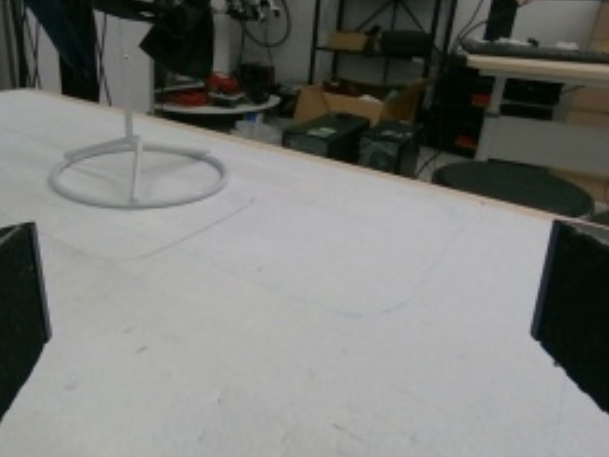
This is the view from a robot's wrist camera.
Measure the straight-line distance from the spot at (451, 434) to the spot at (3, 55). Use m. 2.356 metres
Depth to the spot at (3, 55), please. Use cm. 198.4 centimetres
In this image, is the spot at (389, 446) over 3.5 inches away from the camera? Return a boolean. True
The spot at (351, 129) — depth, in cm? 177.8 centimetres
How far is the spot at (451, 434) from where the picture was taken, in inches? 7.5 inches
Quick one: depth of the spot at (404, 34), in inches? 112.8 inches
